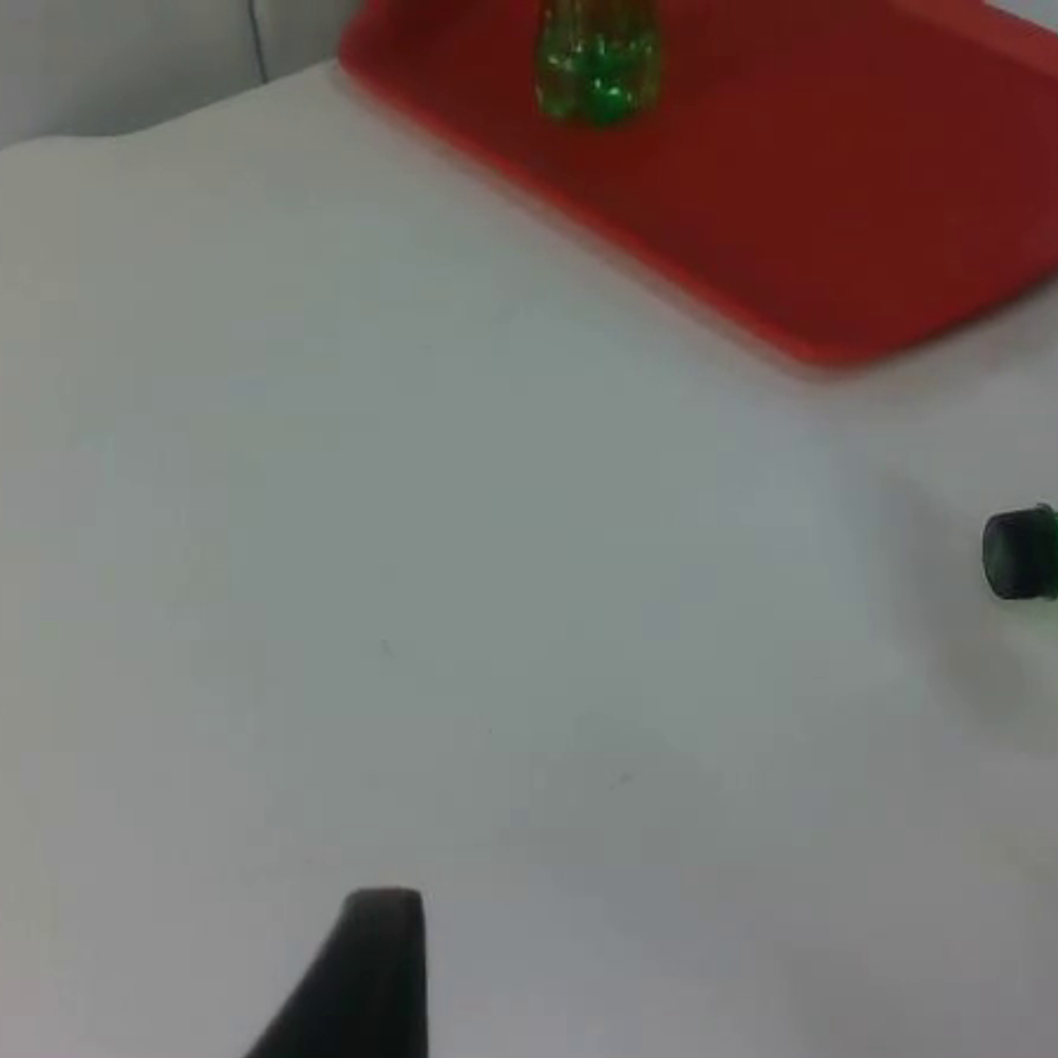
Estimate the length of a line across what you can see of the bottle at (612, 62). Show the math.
Physical size ≈ 5.9 cm
Endpoints: (537, 62), (661, 62)
Size in pixels = 661 − 537 = 124 px
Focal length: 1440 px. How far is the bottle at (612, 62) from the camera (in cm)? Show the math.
Depth = focal length × physical size ÷ size in pixels = 1440 × 5.9 ÷ 124 = 68.5 cm
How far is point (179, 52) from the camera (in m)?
0.744
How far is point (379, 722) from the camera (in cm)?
48.0
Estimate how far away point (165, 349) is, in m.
0.614
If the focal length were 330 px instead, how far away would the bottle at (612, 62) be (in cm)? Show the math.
Depth = focal length × physical size ÷ size in pixels = 330 × 5.9 ÷ 124 = 15.7 cm
